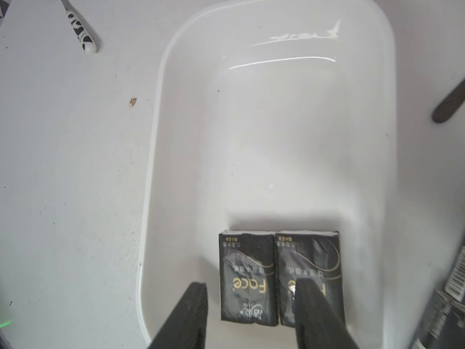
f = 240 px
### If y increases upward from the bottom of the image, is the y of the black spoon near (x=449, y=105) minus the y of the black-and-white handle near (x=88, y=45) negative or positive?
Negative

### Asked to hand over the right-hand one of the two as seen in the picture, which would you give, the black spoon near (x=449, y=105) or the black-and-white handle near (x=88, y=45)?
The black spoon

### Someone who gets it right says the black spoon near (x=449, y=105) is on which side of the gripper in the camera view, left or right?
Right

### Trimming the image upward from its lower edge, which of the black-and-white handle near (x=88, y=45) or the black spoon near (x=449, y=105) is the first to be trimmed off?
The black spoon

